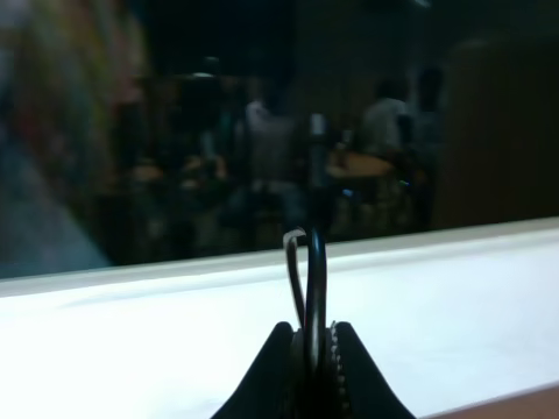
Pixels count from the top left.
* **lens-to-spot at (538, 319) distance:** 70.7 centimeters
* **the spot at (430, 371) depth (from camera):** 68.7 centimeters
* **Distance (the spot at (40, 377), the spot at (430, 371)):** 63.0 centimeters
